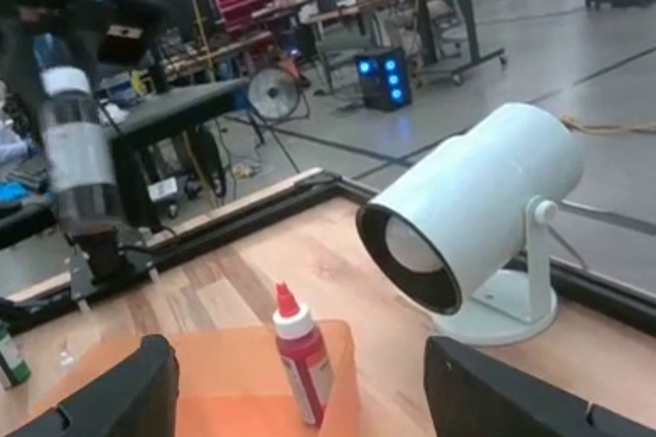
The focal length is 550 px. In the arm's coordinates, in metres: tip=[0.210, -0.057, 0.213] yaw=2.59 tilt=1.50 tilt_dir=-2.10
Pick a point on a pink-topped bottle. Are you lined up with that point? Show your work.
Pink-topped bottle: pixel (302, 346)
Going straight down, the gripper lands: below the image
Gap right in the image ≈ -0.014 m
Gap up in the image ≈ 0.240 m
Image right, in the arm's axes = (cos(yaw), sin(yaw)) = (cos(2.59), sin(2.59)) = (-0.852, 0.524)
Image up, in the arm's axes = (-sin(yaw), cos(yaw)) = (-0.524, -0.852)
Move = gap right · image right + gap up · image up = -0.014 · (-0.852, 0.524) + 0.240 · (-0.524, -0.852) = (-0.114, -0.212) m
Goal = tip + move = (0.210, -0.057) + (-0.114, -0.212) = (0.096, -0.269) m
Distance to move = √((-0.114)² + (-0.212)²) = 0.241 m
Lined up (within 0.02 m)? 0.241 ≥ 0.02, so no
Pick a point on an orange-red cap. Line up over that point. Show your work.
Orange-red cap: pixel (287, 301)
Going straight down, the gripper lands: below the image
Gap right in the image ≈ -0.016 m
Gap up in the image ≈ 0.252 m
Image right, in the arm's axes = (cos(yaw), sin(yaw)) = (cos(2.59), sin(2.59)) = (-0.852, 0.524)
Image up, in the arm's axes = (-sin(yaw), cos(yaw)) = (-0.524, -0.852)
Move = gap right · image right + gap up · image up = -0.016 · (-0.852, 0.524) + 0.252 · (-0.524, -0.852) = (-0.118, -0.223) m
Goal = tip + move = (0.210, -0.057) + (-0.118, -0.223) = (0.092, -0.280) m
Distance to move = √((-0.118)² + (-0.223)²) = 0.252 m
Lined up before moving (within 0.02 m)? 0.252 ≥ 0.02, so no
